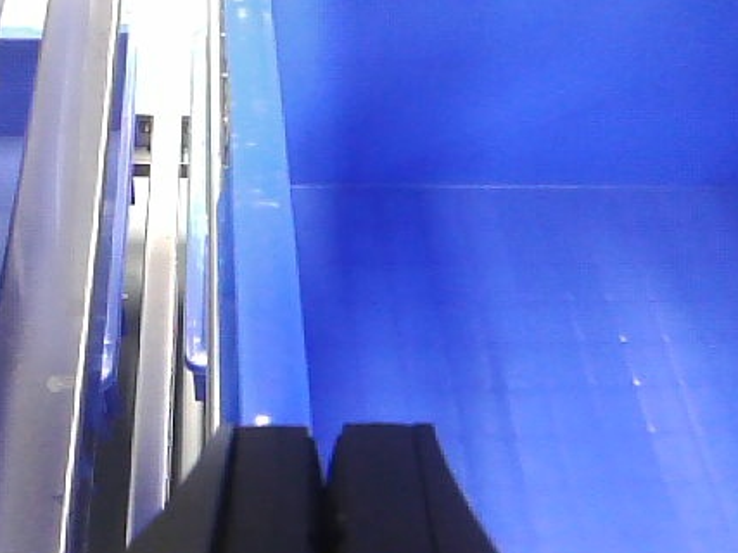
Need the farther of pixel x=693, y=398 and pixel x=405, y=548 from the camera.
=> pixel x=693, y=398
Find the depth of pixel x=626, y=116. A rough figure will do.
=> approx. 17 inches
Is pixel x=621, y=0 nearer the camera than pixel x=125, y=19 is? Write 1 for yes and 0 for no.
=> 1
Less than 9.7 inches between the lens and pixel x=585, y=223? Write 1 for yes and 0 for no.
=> 0
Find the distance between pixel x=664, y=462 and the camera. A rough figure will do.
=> approx. 15 inches
